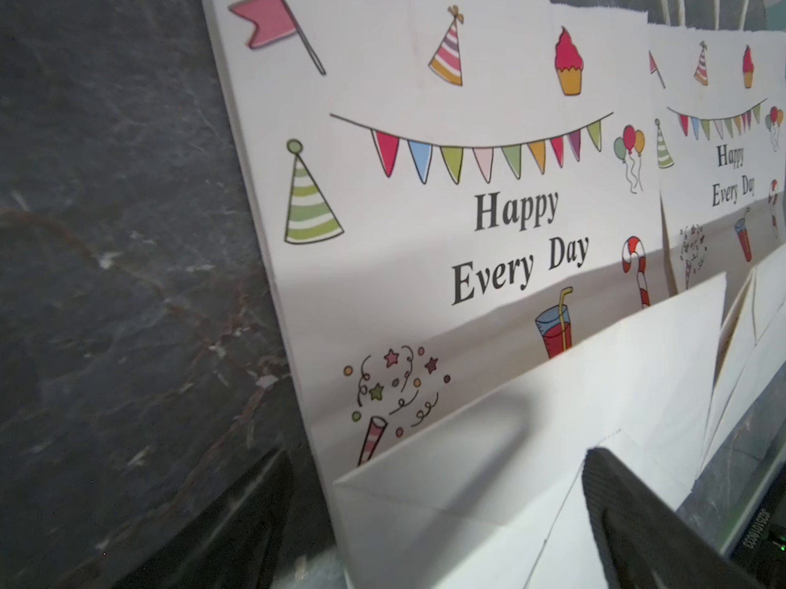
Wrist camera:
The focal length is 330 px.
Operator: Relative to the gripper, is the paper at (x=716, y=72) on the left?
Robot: no
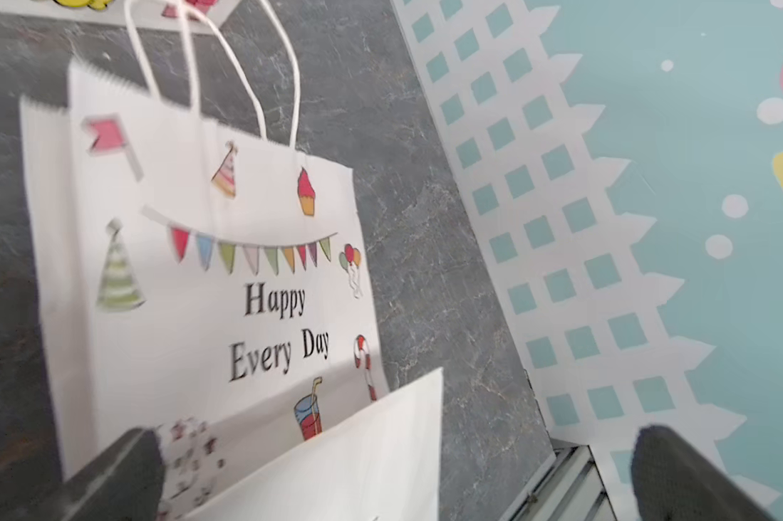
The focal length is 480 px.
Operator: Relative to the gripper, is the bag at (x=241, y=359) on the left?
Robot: yes
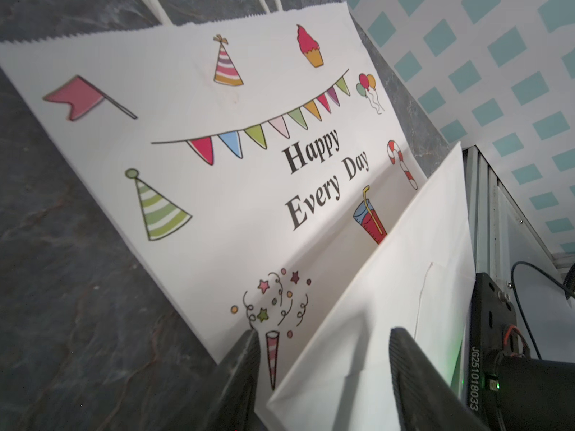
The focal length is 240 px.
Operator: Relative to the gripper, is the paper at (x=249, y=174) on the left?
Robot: yes
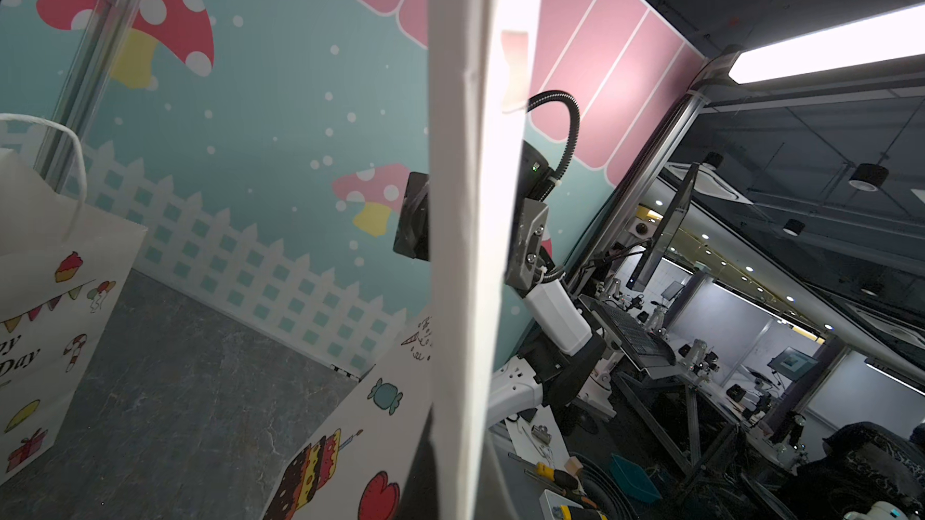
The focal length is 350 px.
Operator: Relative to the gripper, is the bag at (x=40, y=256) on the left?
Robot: yes
